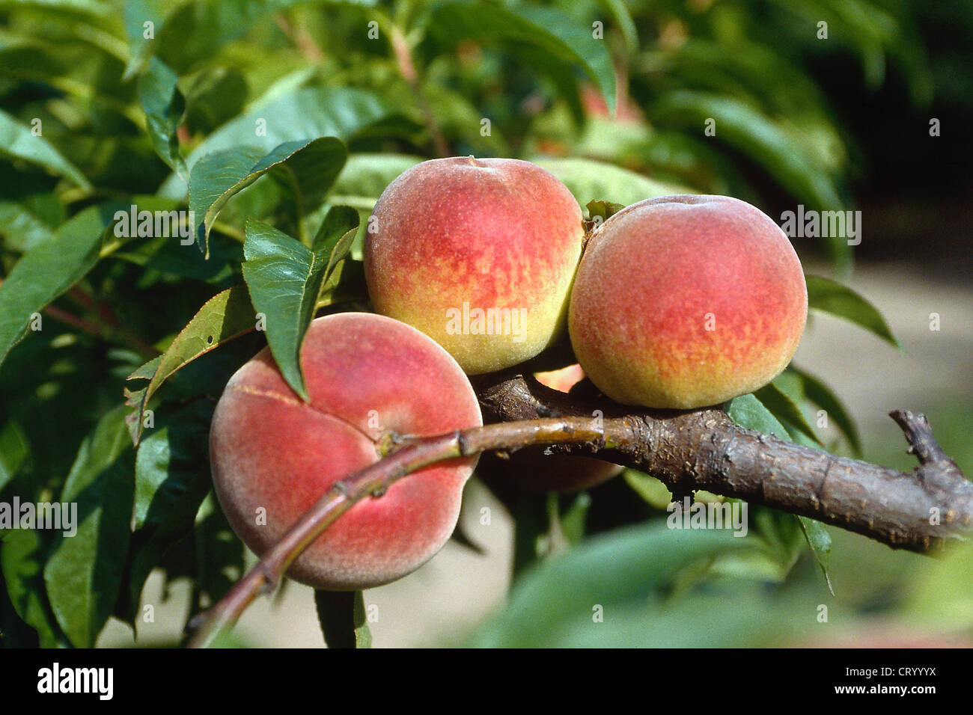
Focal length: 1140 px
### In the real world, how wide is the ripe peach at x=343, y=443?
7.3 centimetres, roughly.

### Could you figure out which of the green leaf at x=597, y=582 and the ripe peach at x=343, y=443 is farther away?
The ripe peach is the more distant one.

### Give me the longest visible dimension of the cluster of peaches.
Roughly 17.2 centimetres at its longest.

